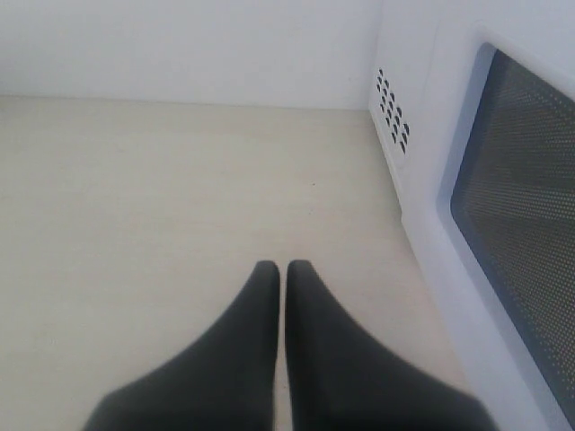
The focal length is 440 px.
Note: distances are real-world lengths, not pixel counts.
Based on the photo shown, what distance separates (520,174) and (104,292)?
30.6cm

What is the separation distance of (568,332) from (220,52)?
52.6 cm

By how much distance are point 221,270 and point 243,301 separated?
11.49 inches

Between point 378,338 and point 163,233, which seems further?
point 163,233

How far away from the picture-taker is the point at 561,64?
0.195 m

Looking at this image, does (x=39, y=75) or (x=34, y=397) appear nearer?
(x=34, y=397)

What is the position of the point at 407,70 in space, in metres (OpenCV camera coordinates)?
(0.118, -0.122, 0.432)

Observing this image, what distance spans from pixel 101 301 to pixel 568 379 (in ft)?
1.010

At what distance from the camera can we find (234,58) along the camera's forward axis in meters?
0.610

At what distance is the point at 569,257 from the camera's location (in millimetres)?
203

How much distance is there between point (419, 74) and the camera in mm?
393

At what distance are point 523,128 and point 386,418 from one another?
0.226 m

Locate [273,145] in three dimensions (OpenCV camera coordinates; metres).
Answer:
(-0.015, -0.063, 0.562)

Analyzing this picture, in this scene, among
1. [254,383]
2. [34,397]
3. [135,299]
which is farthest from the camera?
[135,299]

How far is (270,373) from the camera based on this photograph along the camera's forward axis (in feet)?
0.225

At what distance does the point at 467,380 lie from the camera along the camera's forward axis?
294 millimetres

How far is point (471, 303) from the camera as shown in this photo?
28.2 centimetres

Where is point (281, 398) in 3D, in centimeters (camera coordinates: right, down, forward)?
(-0.3, 13.1, 28.7)

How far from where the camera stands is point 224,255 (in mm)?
393

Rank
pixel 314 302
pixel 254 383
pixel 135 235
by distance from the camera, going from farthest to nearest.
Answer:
1. pixel 135 235
2. pixel 314 302
3. pixel 254 383

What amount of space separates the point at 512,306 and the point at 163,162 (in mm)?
398

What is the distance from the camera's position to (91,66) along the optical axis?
63.1 centimetres

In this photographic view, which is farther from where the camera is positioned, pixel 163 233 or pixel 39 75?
pixel 39 75
